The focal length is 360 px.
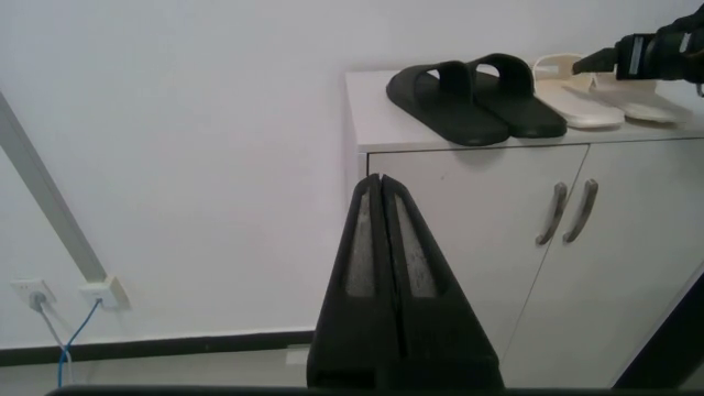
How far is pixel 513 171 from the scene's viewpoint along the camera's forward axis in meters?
0.395

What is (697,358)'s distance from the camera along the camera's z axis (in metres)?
0.664

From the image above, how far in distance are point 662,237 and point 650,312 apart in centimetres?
18.2

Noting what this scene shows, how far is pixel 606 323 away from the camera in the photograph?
0.592m

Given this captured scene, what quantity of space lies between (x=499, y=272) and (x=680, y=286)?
309mm

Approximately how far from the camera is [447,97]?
1.426ft

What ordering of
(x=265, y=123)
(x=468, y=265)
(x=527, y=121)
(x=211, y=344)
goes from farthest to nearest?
(x=211, y=344)
(x=265, y=123)
(x=468, y=265)
(x=527, y=121)

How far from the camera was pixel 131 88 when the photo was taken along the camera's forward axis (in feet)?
1.928

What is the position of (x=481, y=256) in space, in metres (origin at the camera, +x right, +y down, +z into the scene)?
(0.173, 0.073, 0.470)

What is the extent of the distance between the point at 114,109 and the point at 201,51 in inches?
7.33

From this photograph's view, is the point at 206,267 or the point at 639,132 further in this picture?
the point at 206,267

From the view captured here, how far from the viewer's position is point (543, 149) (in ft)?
1.261

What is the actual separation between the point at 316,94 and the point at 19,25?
1.464 feet

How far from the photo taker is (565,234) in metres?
0.459

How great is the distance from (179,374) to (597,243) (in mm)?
993

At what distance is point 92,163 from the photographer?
0.653m

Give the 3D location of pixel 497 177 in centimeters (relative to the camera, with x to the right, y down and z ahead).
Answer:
(16.6, -2.7, 39.9)

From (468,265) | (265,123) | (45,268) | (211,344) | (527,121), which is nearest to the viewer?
(527,121)

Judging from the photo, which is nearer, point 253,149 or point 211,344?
point 253,149

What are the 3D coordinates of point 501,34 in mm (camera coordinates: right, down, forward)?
(254, -279, 595)

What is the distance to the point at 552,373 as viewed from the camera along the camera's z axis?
68.2 cm

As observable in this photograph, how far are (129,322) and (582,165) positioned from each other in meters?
1.020

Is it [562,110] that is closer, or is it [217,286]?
[562,110]
